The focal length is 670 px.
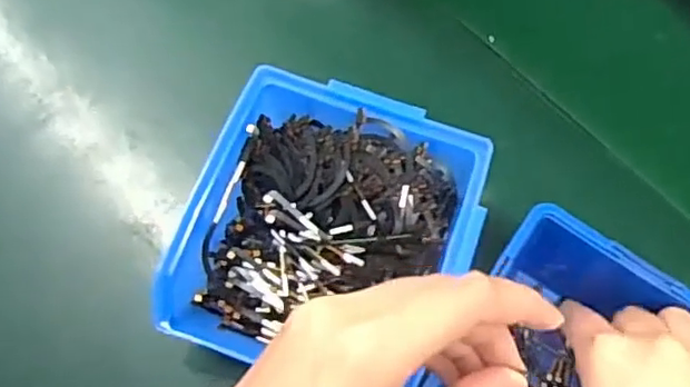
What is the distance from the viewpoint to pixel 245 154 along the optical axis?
0.33 metres

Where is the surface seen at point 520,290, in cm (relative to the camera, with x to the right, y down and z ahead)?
(5.6, 3.1, 21.3)

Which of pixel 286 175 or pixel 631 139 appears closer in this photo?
pixel 286 175

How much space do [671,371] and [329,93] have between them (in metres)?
0.19

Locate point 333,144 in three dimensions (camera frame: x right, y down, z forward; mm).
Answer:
(-6, -24, 323)

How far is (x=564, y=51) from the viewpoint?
1.374ft

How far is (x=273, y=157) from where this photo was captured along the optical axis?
1.104 ft

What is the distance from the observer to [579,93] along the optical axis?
41.5 cm

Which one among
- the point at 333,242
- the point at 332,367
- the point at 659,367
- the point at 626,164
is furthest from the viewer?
the point at 626,164

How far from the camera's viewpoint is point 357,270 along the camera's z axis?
32.2cm

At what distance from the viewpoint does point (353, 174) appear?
1.053ft

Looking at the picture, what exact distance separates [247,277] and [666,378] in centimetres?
19.1

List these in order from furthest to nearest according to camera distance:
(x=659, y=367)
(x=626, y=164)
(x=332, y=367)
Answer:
(x=626, y=164) > (x=659, y=367) > (x=332, y=367)

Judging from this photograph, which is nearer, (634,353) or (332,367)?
(332,367)

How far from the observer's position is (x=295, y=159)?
1.083ft

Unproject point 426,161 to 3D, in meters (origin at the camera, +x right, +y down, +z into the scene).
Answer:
(0.040, -0.016, 0.331)

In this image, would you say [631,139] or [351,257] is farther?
[631,139]

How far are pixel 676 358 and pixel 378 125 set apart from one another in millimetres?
163

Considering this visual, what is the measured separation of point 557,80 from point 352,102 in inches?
6.19

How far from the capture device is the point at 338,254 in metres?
0.32

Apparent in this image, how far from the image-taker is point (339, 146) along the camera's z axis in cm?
32.2

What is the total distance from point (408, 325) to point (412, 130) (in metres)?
0.15

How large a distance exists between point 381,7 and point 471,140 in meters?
0.15
